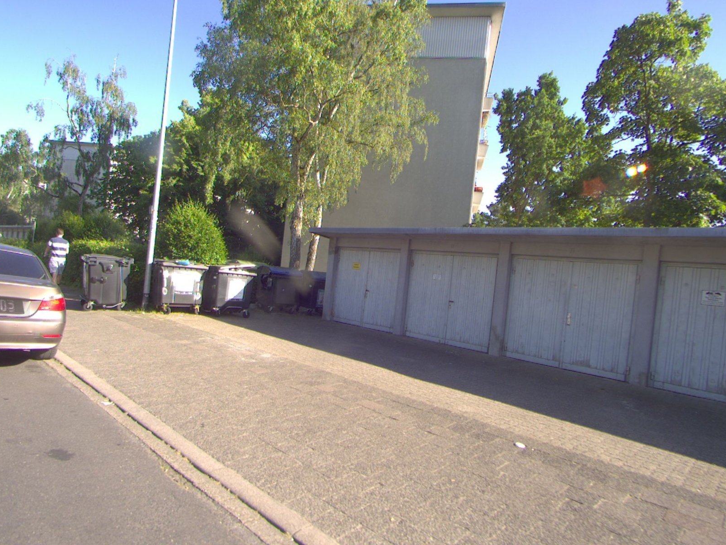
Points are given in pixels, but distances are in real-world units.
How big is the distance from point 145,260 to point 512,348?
996cm

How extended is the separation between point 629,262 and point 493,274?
9.10ft

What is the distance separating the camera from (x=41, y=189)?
29778 millimetres

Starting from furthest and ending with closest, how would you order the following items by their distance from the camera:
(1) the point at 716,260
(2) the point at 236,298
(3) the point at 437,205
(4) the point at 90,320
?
1. (3) the point at 437,205
2. (2) the point at 236,298
3. (4) the point at 90,320
4. (1) the point at 716,260

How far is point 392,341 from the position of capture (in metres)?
11.0

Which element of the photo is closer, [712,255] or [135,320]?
[712,255]

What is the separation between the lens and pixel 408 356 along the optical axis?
9253 mm

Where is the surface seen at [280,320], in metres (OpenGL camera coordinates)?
(-2.40, -1.33, -12.85)

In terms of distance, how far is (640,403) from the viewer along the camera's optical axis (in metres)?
7.11

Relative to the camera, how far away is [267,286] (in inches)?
558

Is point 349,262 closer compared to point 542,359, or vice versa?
point 542,359

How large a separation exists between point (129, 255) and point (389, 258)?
730cm

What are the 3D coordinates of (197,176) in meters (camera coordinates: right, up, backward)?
(-17.22, 9.56, -46.35)

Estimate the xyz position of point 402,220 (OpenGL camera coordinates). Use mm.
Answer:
(2212, 2871, -25648)

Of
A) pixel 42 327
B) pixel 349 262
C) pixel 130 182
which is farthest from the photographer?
pixel 130 182

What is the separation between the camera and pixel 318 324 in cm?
1277

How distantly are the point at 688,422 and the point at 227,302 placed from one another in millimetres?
9920

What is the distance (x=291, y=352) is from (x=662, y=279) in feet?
22.8

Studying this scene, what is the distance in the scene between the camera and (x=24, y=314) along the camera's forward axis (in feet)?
16.8

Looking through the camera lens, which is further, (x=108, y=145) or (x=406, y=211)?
(x=108, y=145)

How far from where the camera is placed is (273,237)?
5132cm

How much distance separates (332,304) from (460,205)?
1350cm

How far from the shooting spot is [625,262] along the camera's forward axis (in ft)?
29.0
